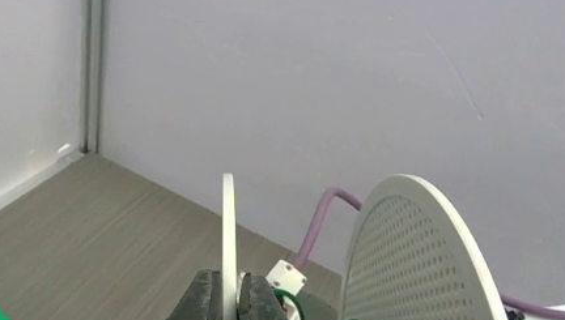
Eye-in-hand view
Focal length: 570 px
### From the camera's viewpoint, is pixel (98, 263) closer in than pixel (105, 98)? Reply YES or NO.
YES

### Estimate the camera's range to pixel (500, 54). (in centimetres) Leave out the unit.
69.4

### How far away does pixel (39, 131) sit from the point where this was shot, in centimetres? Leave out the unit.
90.4

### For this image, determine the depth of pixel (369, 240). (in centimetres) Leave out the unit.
22.8

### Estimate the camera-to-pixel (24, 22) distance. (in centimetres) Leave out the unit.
78.8

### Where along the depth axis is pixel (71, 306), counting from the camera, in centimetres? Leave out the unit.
71.5

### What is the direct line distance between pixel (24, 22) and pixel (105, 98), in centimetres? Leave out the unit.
21.6

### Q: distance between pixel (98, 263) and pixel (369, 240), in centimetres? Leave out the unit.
64.9

